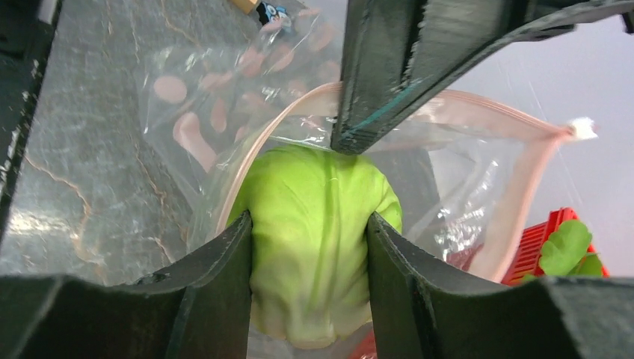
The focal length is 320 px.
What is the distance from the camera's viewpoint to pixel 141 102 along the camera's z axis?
13.70 inches

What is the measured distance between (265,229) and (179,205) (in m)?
0.244

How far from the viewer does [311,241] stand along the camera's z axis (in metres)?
0.124

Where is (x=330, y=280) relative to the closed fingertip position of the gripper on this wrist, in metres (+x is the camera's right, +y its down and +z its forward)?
(0.007, 0.021, -0.026)

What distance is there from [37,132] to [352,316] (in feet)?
1.016

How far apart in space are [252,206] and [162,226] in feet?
0.738

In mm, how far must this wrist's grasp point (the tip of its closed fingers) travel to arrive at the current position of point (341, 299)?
39

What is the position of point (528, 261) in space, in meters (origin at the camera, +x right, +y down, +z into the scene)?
(0.244, 0.092, 0.366)

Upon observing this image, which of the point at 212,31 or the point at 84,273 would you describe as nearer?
the point at 84,273

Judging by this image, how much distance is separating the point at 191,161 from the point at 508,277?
0.385 metres

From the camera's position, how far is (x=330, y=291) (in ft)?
0.410

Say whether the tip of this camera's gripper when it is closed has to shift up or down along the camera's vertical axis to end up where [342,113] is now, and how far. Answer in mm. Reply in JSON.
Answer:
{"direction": "up", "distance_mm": 44}

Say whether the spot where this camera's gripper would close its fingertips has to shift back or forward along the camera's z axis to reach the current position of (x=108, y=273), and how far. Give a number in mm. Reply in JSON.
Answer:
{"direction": "forward", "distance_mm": 125}

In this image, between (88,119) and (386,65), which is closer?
(386,65)

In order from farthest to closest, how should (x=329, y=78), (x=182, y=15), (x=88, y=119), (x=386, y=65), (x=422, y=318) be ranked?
(x=329, y=78) → (x=182, y=15) → (x=88, y=119) → (x=386, y=65) → (x=422, y=318)

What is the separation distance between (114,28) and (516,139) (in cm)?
40.7

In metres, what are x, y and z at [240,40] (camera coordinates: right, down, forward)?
(-0.113, -0.211, 0.483)

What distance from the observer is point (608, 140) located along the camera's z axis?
55.2cm

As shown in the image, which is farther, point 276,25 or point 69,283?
point 276,25

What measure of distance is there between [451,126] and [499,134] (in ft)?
0.077

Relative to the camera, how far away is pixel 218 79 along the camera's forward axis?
1.405 feet

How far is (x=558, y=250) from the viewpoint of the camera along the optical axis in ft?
0.930

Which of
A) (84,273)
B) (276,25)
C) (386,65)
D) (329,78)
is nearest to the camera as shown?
(386,65)

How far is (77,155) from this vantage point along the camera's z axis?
29.1 centimetres

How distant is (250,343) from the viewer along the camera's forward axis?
0.335 meters

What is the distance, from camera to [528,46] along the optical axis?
67.4cm

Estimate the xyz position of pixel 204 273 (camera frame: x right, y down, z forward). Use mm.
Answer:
(-27, 22, 78)
